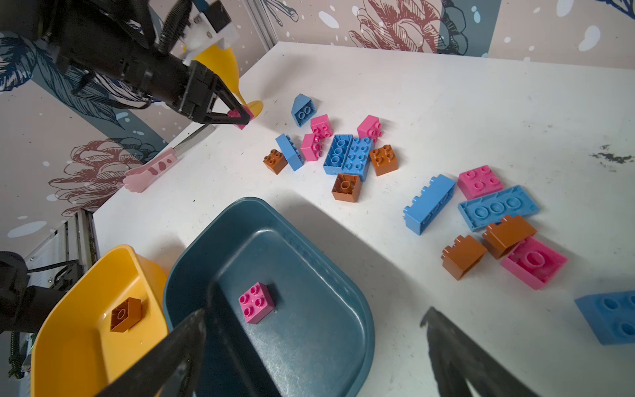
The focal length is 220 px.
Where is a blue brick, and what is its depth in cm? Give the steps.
Pixel: (428, 203)
Edges: (407, 227), (449, 179)
Size in pixels = sqrt((449 - 407)^2 + (227 - 179)^2) = 64 px
Real size: about 6.9 cm
Depth = focal length * real size / size in pixels = 220 * 6.9 / 64 = 23.7 cm
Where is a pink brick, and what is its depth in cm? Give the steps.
Pixel: (256, 303)
Edges: (246, 291), (266, 315)
Size in pixels = sqrt((266 - 246)^2 + (315 - 291)^2) = 31 px
Real size: about 3.6 cm
Depth = focal length * real size / size in pixels = 220 * 3.6 / 31 = 25.5 cm
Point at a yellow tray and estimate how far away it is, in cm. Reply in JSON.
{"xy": [82, 356], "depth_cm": 32.0}
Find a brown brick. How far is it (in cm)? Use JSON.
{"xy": [503, 235], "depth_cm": 20.9}
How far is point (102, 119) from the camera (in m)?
0.568
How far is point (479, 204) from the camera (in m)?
0.251
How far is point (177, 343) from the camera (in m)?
0.075
